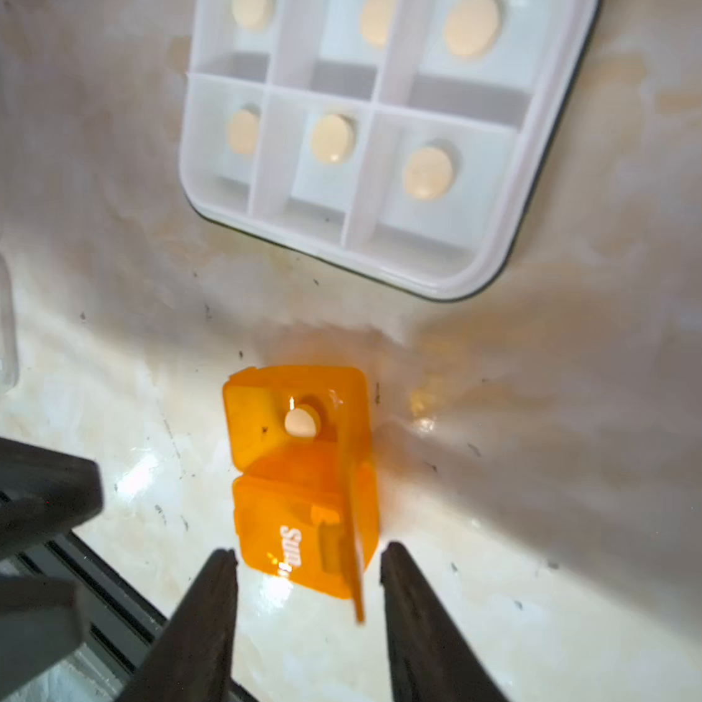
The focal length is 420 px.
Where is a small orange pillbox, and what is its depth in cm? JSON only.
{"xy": [294, 510], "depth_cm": 11.7}
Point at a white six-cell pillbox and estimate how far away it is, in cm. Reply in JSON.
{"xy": [378, 99], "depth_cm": 9.1}
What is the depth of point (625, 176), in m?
0.09
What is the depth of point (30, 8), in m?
0.17
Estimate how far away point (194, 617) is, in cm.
7.3
